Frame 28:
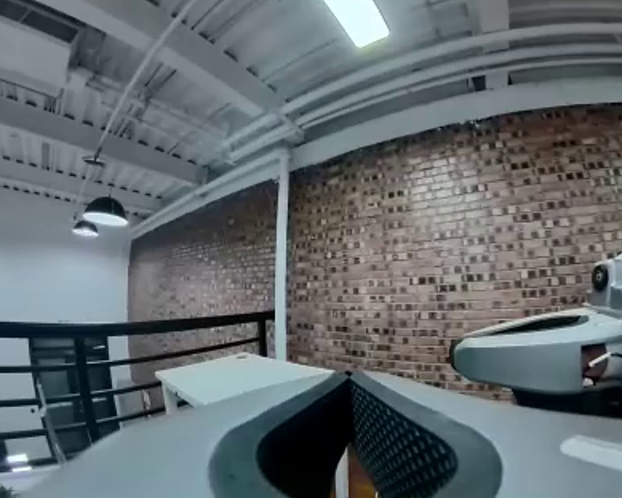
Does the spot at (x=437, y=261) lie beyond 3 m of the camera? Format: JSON {"value": false}
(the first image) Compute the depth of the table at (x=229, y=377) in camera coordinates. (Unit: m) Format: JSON {"value_m": 1.11}
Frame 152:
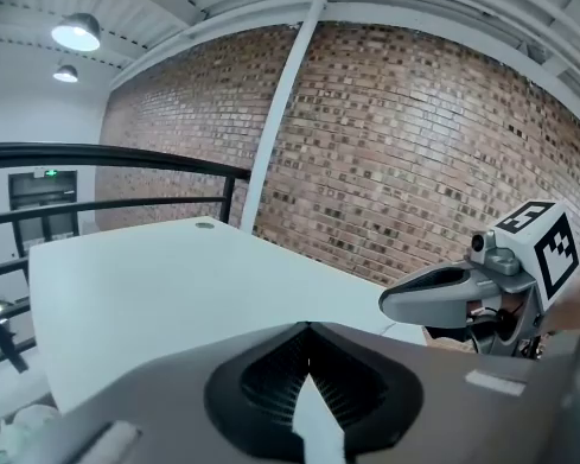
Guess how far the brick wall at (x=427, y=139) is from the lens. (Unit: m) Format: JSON {"value_m": 0.85}
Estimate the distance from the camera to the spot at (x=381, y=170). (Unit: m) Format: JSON {"value_m": 1.00}
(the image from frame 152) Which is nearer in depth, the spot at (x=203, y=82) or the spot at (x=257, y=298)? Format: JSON {"value": "spot at (x=257, y=298)"}
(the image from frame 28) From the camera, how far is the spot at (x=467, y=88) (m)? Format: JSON {"value_m": 1.69}
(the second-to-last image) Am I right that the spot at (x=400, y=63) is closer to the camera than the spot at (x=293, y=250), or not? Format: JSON {"value": true}
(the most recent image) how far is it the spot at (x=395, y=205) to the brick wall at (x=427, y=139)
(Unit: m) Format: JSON {"value_m": 0.47}
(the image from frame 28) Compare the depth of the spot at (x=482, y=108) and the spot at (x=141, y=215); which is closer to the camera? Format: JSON {"value": "spot at (x=482, y=108)"}
